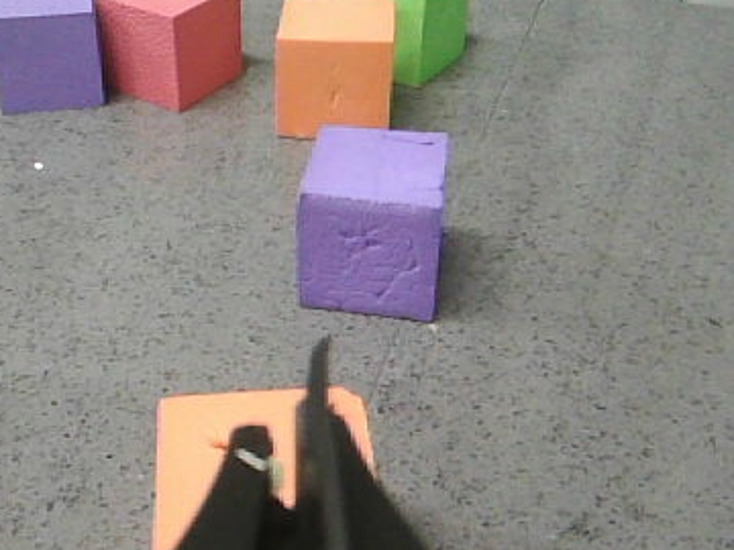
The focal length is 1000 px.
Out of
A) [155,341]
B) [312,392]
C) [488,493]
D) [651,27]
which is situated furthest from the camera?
[651,27]

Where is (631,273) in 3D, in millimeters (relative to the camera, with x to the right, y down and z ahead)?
(119, -1, 469)

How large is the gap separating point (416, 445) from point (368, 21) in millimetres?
256

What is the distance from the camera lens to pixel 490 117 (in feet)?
1.91

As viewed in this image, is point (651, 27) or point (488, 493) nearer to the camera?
point (488, 493)

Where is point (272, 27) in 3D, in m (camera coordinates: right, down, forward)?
(-0.064, -0.169, 0.675)

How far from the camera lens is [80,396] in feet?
1.28

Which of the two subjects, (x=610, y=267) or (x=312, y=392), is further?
(x=610, y=267)

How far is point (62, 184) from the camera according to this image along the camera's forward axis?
0.51 metres

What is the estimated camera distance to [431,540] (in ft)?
1.13

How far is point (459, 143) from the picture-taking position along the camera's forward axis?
558mm

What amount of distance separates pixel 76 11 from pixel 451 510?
0.35 metres

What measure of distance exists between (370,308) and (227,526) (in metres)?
0.34

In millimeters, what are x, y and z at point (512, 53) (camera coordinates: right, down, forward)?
(93, -142, 650)

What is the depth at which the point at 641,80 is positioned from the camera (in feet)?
2.05

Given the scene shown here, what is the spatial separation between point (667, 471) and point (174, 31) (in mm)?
338

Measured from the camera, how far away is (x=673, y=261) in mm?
478

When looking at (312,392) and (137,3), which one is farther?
(137,3)

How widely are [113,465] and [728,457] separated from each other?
22.3cm

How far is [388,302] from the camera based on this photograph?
0.43 m

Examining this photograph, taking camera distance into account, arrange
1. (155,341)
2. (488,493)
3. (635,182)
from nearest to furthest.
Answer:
(488,493) < (155,341) < (635,182)

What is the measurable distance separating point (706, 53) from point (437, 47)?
17.9cm

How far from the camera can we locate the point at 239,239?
1.564 feet
